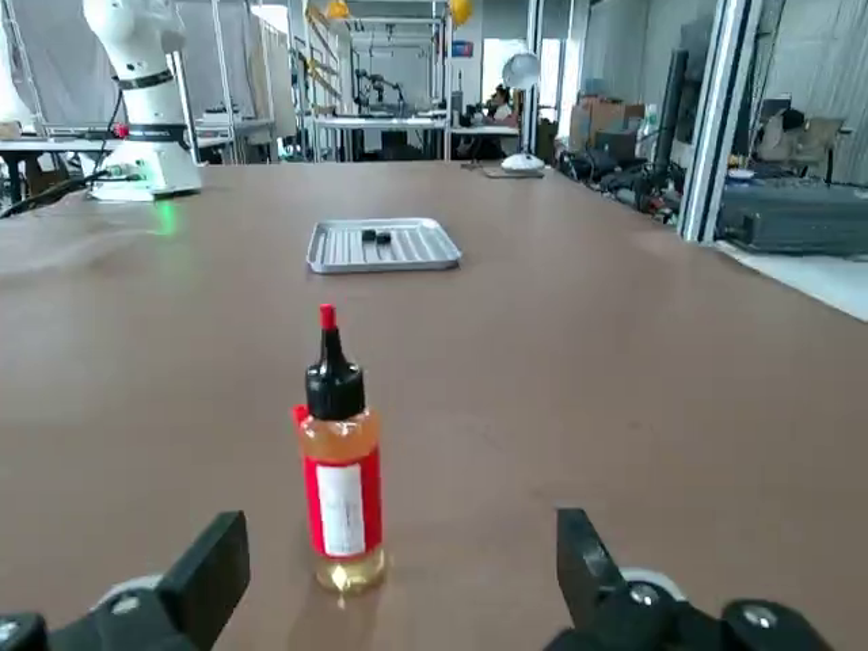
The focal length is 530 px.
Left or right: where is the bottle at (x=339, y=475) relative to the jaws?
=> Left
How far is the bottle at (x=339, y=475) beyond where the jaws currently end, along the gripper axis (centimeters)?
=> Around 4.8cm
